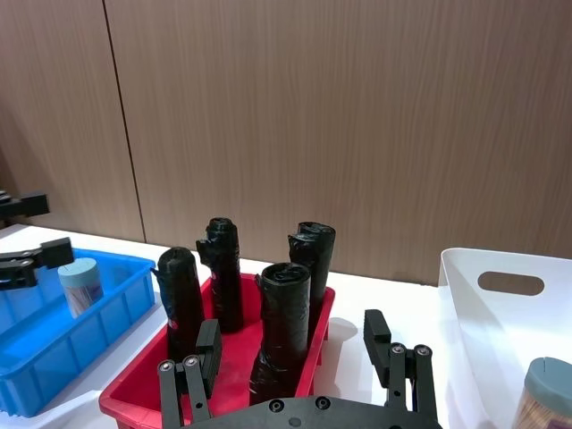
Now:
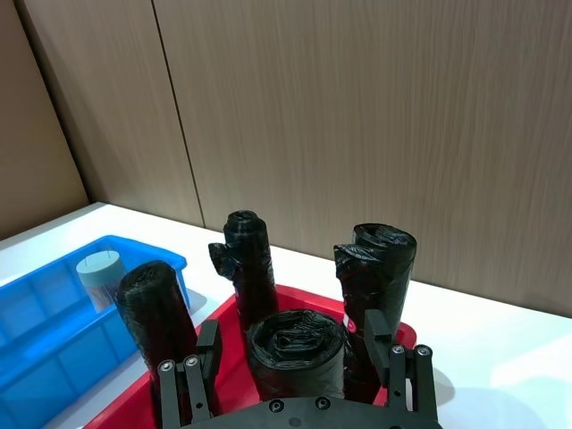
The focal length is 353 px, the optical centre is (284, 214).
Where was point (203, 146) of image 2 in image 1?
[151, 171]
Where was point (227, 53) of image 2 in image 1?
[181, 99]
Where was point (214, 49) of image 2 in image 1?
[170, 95]
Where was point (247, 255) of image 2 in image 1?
[225, 247]
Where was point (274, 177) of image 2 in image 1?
[217, 197]
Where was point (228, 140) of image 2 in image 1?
[176, 167]
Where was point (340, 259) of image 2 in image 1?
[292, 243]
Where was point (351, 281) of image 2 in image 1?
[298, 257]
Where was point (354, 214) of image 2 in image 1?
[281, 222]
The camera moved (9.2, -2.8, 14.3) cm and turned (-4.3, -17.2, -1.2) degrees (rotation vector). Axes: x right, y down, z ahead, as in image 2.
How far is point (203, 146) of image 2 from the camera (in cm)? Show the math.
Match in image 1: (151, 171)
Lens distortion: small
Without the rotation = (151, 171) rotated by (4.3, 17.2, 1.2) degrees = (263, 146)
Shift in x = 263 - 203 = 60 px
Pixels from centre = 263 - 284 = -21 px
Depth = (focal length · move right - pixels from centre · move ahead) / shift = (353 · 9.2 - (-21) · 14.3) / 60 = (3247.6 - (-300.3)) / 60 = 3547.9 / 60 = 59.1 cm
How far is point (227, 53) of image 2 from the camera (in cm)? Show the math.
Match in image 1: (181, 99)
Lens distortion: small
Without the rotation = (181, 99) rotated by (4.3, 17.2, 1.2) degrees = (291, 73)
Shift in x = 291 - 227 = 64 px
Pixels from centre = 291 - 284 = 7 px
Depth = (focal length · move right - pixels from centre · move ahead) / shift = (353 · 9.2 - 7 · 14.3) / 64 = (3247.6 - 100.1) / 64 = 3147.5 / 64 = 49.2 cm
